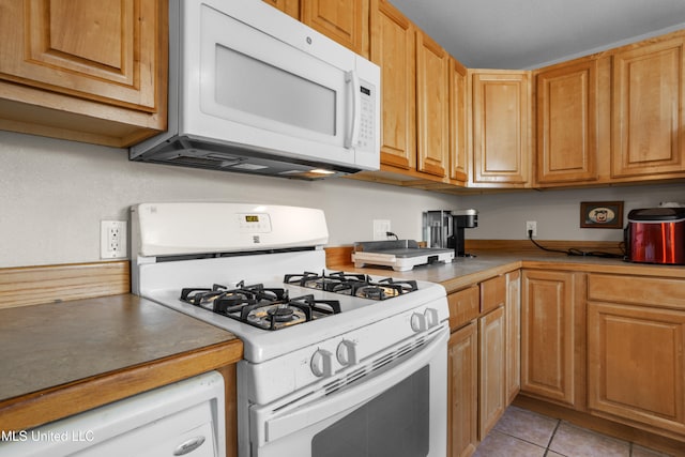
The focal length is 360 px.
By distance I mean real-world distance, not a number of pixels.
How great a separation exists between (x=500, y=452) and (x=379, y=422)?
49.5 inches

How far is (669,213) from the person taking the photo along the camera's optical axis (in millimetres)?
1848

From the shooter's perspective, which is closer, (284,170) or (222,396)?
(222,396)

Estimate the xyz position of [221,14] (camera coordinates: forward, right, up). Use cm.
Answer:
(93, -32, 56)

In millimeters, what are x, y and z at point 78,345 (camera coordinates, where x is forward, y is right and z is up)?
(619, -456, -201)

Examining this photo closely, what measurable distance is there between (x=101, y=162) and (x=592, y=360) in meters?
2.39

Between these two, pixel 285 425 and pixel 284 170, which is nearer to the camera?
pixel 285 425

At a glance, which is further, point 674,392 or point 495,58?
point 495,58

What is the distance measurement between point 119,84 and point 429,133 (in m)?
1.46

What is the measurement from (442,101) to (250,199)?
1.25 meters

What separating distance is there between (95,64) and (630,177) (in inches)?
99.8

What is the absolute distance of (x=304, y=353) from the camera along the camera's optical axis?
2.33 feet

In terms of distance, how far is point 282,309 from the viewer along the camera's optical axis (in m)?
0.84

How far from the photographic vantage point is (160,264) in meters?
1.08

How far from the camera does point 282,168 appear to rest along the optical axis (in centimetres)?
134

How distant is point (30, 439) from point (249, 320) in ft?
1.30

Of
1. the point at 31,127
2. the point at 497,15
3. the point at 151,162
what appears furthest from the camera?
the point at 497,15

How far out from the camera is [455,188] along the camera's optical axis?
2.55 meters

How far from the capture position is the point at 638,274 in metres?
1.77

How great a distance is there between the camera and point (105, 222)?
1078 millimetres

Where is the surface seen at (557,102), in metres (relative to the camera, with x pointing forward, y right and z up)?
(2.27, 1.36, 0.80)

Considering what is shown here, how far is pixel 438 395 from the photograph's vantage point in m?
1.20

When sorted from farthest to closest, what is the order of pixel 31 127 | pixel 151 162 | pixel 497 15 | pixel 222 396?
pixel 497 15
pixel 151 162
pixel 31 127
pixel 222 396
